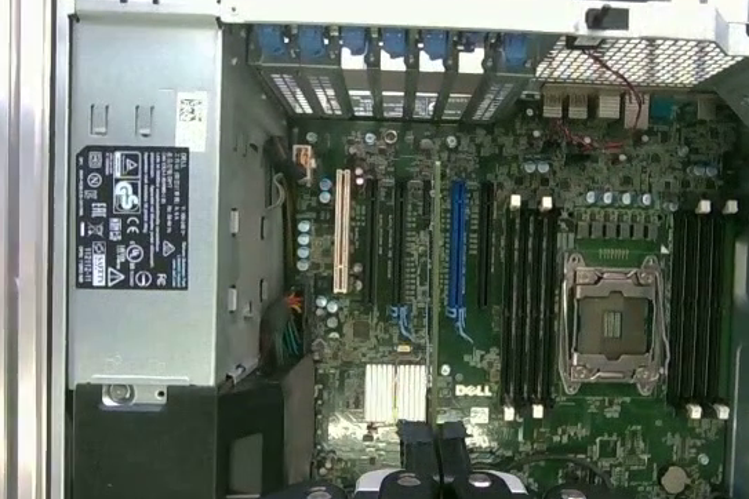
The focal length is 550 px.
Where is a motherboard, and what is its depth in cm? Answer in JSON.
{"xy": [498, 280], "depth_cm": 39.5}
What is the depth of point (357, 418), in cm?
39.4
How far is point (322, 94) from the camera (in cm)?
33.2
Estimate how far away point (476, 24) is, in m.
0.240
